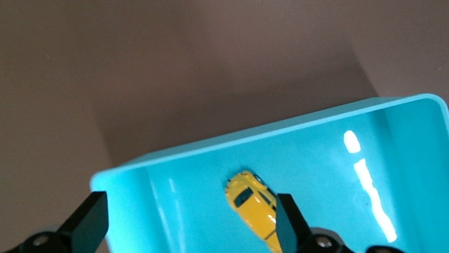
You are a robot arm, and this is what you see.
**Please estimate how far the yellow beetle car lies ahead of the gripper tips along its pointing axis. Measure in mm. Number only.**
147

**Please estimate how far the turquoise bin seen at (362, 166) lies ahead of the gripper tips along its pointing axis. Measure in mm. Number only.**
161

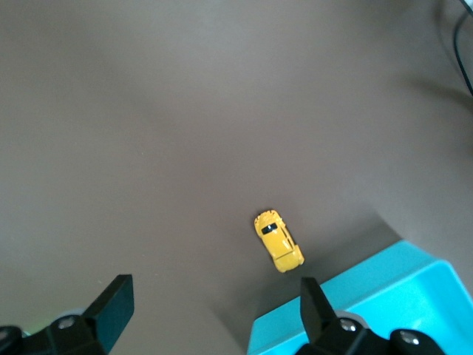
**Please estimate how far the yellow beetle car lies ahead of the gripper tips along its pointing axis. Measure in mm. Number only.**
281

